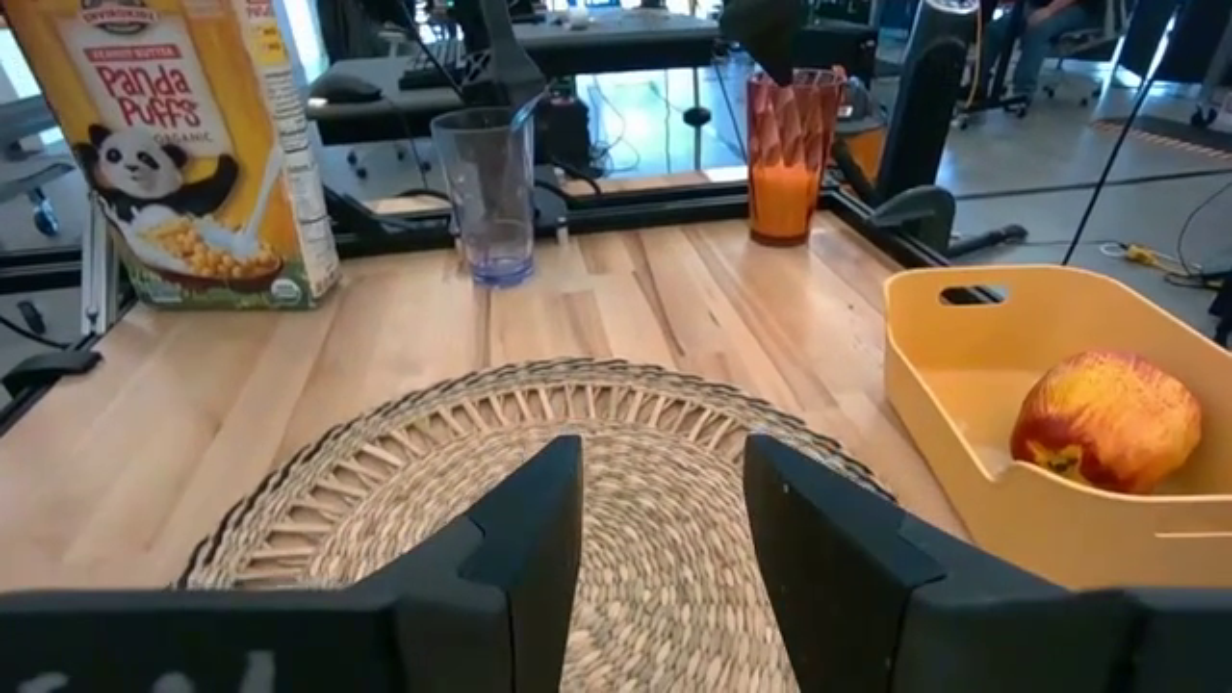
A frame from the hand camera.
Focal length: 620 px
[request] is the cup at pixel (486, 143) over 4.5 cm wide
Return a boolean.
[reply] True
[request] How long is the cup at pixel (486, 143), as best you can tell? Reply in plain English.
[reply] Physically, the cup at pixel (486, 143) is about 16.2 cm in length.
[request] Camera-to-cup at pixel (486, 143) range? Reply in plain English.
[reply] The distance from the camera to the cup at pixel (486, 143) comes out to 51.1 cm.
